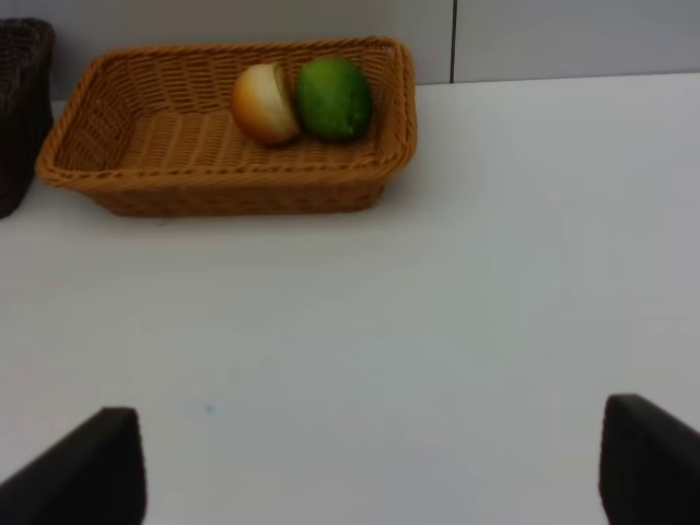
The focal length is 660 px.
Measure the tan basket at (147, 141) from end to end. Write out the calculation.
Physical size: about 27.7 cm
Edge pixels: (48, 138), (416, 122)
Size in pixels = sqrt((416 - 48)^2 + (138 - 122)^2) = 368 px
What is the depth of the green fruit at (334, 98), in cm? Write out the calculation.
Physical size: about 6.6 cm
Edge pixels: (334, 58), (334, 140)
Size in pixels = 140 - 58 = 82 px
Distance from the camera = focal length * physical size / size in pixels = 660 * 6.6 / 82 = 53.1 cm
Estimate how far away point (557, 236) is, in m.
0.478
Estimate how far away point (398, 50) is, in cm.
56.3
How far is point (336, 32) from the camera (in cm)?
59.5
